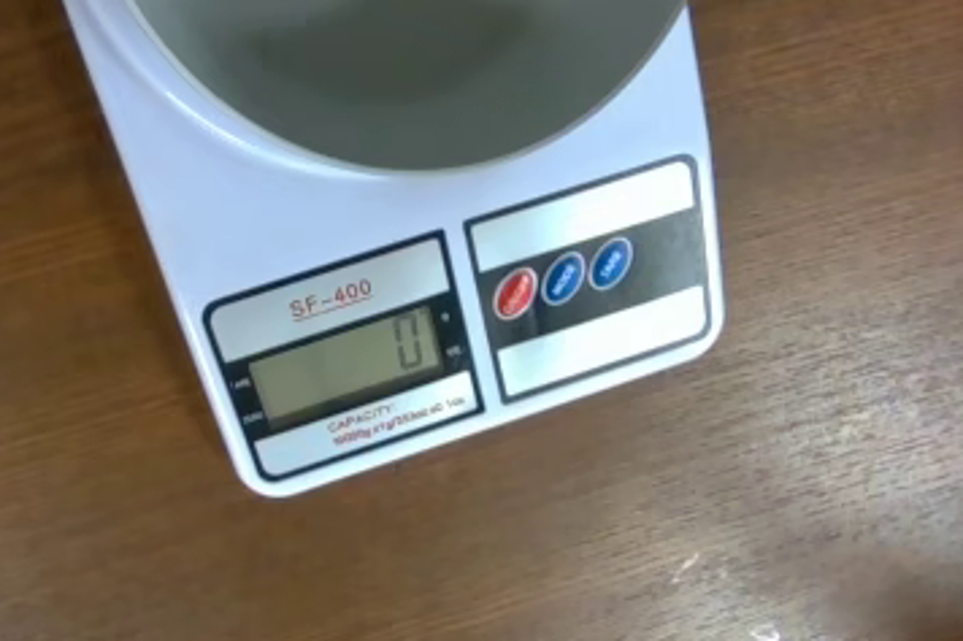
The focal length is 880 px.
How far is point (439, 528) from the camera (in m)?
0.285
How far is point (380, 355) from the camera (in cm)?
24.6
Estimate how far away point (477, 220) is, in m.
0.237
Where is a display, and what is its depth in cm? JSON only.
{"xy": [328, 374], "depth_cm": 24.4}
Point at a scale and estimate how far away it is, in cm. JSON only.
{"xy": [407, 106], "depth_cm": 20.1}
